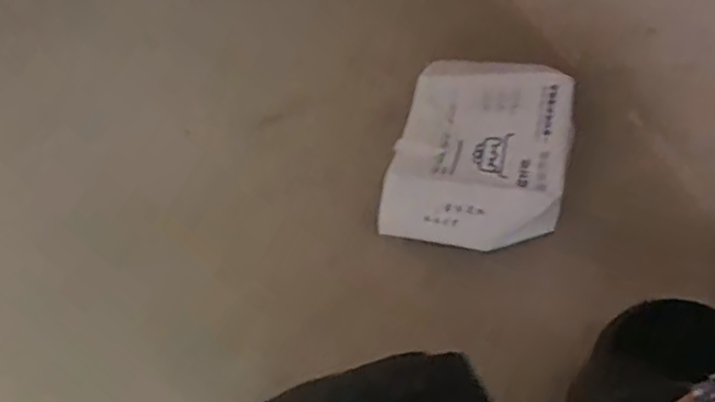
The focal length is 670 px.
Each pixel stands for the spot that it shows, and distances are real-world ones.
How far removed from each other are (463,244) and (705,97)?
494 mm

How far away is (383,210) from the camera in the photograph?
4.374 ft

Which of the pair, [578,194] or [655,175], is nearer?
[655,175]

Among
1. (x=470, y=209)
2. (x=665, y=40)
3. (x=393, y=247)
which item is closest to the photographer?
(x=665, y=40)

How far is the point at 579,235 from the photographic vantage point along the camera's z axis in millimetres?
1406

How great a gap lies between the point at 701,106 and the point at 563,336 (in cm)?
51.4

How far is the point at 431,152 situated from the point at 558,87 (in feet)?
0.92

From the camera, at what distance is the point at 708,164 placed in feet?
4.04

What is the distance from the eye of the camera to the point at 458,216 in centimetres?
129.1

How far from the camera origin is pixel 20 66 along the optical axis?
212.2 cm

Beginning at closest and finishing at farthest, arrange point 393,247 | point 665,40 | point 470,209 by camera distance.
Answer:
point 665,40, point 470,209, point 393,247

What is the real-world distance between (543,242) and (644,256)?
281 millimetres

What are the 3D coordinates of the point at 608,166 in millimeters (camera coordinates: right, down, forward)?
(537, -74, 1429)

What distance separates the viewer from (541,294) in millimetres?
1331

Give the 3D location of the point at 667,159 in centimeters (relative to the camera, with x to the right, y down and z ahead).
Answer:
(60.0, -8.1, 129.1)

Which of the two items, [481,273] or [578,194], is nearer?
[481,273]

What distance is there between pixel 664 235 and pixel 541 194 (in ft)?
1.10

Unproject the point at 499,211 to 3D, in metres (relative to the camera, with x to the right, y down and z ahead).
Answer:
(0.270, 0.020, 1.270)

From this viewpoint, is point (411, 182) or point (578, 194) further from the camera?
point (578, 194)

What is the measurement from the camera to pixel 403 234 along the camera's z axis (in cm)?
133.7

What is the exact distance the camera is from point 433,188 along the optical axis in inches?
50.98

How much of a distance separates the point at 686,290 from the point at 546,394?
0.37m

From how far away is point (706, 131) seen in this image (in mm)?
1191
